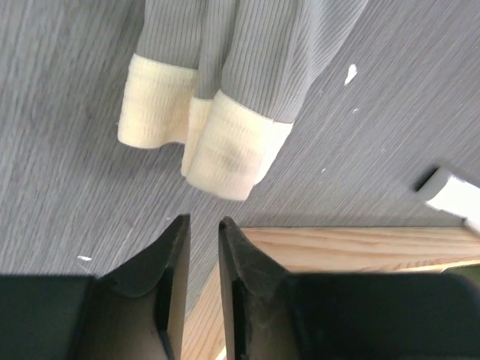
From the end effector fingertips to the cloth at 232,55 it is 2.9 inches.
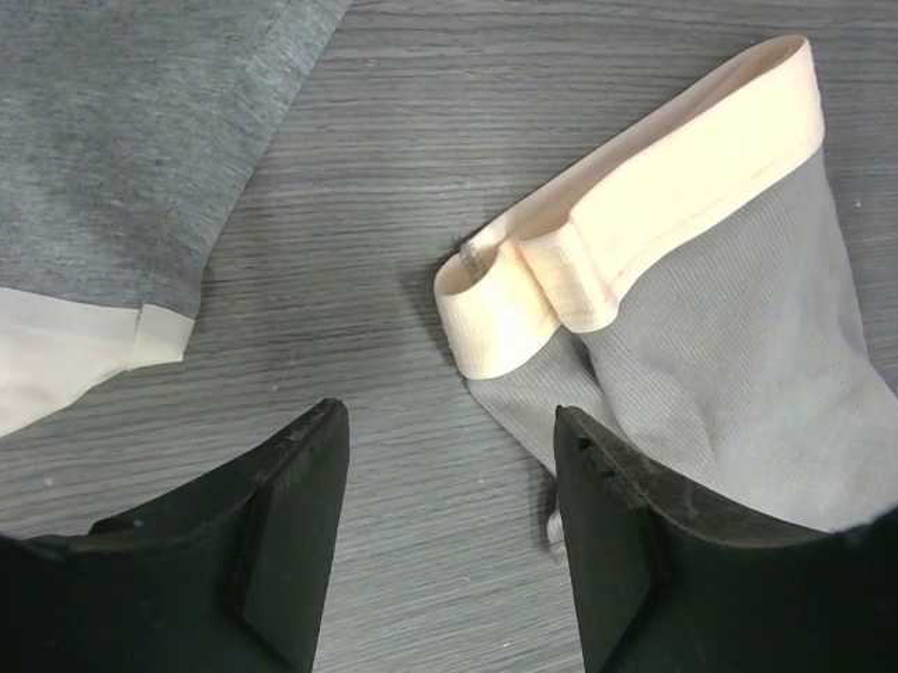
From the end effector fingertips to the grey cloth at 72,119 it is 4.4 inches.
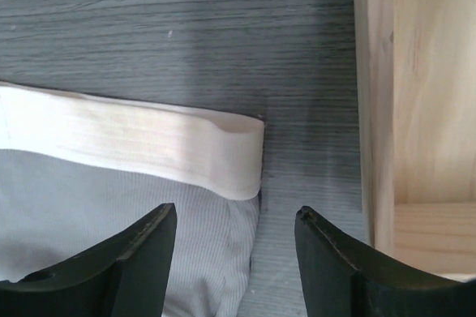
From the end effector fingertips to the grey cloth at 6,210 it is 6.5 inches.
